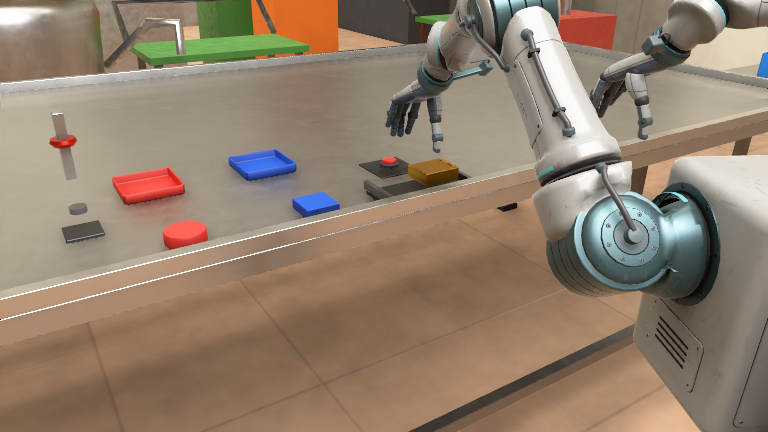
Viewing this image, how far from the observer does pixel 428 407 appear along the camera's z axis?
1892 millimetres

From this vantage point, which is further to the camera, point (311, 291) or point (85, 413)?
point (311, 291)

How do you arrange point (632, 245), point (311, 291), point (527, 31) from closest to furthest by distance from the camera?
point (632, 245), point (527, 31), point (311, 291)

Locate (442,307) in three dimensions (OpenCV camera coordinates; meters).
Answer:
(0.235, 0.367, 2.407)

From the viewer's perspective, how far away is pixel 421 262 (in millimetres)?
2740

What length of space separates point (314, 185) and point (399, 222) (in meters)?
0.22

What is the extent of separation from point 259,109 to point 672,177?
1348 mm

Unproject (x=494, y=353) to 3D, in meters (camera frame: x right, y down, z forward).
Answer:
(0.395, 0.491, 2.143)

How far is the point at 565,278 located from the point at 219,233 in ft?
2.04

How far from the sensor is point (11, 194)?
1.17 meters

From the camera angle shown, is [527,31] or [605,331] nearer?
[527,31]

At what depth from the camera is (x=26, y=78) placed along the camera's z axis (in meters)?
2.72

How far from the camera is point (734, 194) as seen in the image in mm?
540

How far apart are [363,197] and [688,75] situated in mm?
1714

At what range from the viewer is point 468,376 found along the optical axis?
2029 millimetres

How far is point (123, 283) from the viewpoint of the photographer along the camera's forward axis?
0.86 m

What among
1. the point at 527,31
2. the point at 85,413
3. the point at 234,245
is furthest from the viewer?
the point at 85,413

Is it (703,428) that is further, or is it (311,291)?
(311,291)

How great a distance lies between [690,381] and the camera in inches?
23.68

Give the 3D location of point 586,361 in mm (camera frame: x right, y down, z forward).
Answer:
(604, 434, 1791)

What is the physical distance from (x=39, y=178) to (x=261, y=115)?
24.57 inches

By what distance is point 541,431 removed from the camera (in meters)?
1.81

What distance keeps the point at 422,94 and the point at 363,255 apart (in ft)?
5.78
